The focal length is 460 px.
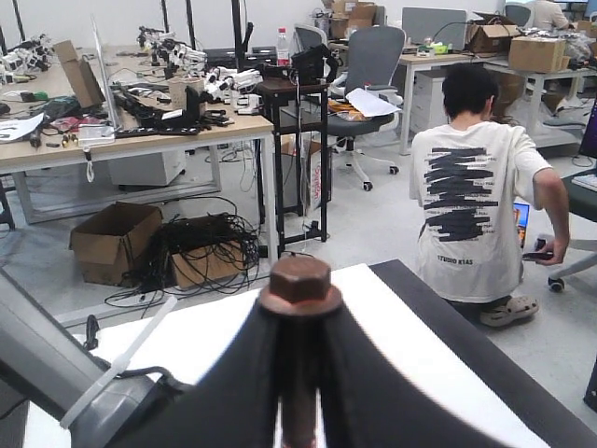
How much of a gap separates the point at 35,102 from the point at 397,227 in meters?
1.96

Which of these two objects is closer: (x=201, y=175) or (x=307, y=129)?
(x=307, y=129)

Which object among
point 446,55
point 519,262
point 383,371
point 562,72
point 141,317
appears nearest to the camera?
point 383,371

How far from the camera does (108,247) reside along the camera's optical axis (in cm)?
201.8

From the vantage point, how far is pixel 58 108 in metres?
1.97

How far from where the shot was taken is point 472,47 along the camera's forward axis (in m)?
3.49

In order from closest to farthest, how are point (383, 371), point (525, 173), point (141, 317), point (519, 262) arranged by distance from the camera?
point (383, 371) → point (525, 173) → point (519, 262) → point (141, 317)

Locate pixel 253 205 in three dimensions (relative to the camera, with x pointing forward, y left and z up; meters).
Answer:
(2.865, 0.286, -0.020)

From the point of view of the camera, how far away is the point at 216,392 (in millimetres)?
75

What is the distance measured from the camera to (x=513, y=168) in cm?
153.6

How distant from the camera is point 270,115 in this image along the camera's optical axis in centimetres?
204.1

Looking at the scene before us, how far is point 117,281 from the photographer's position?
210.3 centimetres

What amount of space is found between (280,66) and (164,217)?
3.861 ft

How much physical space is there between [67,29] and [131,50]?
0.64 m

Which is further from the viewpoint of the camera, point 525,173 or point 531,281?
point 531,281

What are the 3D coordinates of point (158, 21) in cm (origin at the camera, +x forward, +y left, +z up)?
(432.8, 131.9, 170.0)

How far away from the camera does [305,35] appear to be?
3514 mm

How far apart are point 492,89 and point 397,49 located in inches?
58.93

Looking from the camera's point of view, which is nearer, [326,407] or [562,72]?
[326,407]

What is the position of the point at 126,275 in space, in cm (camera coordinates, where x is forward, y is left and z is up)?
(208.7, 78.1, -33.2)

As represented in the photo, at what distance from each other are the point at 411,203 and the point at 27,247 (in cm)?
217.3

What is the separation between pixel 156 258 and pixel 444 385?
65.50 inches

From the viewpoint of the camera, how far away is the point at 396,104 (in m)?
2.94
